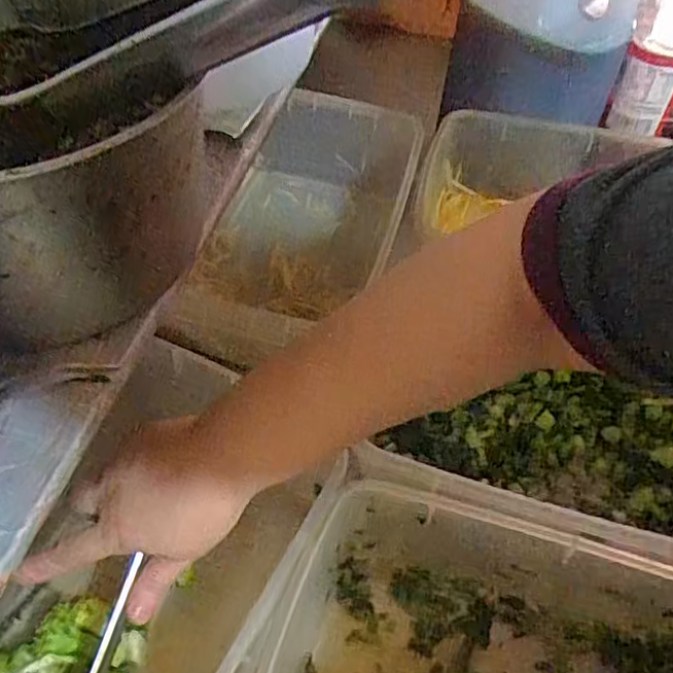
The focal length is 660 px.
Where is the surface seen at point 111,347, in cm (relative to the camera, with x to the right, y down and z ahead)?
(-10.4, 0.5, 30.6)

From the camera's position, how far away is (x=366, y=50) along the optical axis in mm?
975

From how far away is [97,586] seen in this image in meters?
0.51

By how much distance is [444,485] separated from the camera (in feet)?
1.42

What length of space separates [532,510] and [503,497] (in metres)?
0.02

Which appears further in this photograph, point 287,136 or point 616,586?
point 287,136

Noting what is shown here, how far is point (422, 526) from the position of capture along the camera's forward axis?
0.44 m

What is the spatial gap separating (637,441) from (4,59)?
51.3 cm

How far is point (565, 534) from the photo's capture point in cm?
41.3

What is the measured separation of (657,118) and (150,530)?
676mm

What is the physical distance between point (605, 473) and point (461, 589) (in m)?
0.15

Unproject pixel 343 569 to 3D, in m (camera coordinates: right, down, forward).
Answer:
(0.005, 0.173, 0.494)

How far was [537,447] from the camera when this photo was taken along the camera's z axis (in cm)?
53.6

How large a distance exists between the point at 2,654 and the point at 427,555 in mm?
292

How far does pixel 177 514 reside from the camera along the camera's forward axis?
39.6cm

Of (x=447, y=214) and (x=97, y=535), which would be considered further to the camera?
(x=447, y=214)

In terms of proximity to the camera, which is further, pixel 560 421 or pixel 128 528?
pixel 560 421

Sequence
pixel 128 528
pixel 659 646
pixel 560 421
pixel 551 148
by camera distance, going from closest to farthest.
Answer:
pixel 128 528 < pixel 659 646 < pixel 560 421 < pixel 551 148

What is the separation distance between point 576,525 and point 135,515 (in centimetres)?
27.4

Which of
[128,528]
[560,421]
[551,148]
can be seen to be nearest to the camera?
[128,528]

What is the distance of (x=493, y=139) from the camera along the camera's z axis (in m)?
0.75

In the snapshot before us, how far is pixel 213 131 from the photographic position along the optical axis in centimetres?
38.1

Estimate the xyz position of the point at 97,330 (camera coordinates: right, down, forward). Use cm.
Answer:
(-11.1, -0.3, 30.8)
